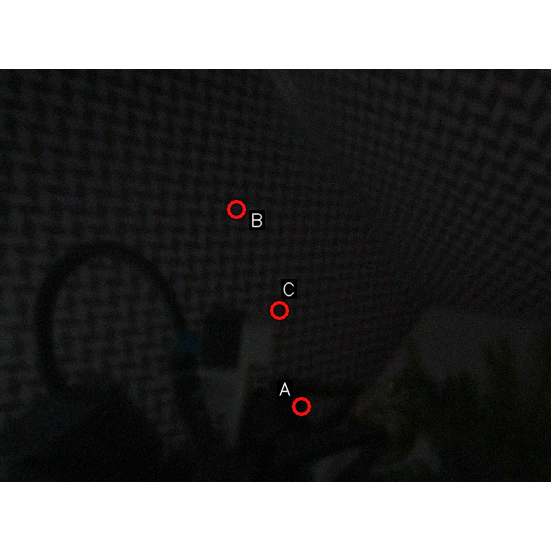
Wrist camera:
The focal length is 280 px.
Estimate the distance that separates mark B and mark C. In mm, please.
~245 mm
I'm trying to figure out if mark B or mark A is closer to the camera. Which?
Mark A
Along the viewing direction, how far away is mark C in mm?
~715 mm
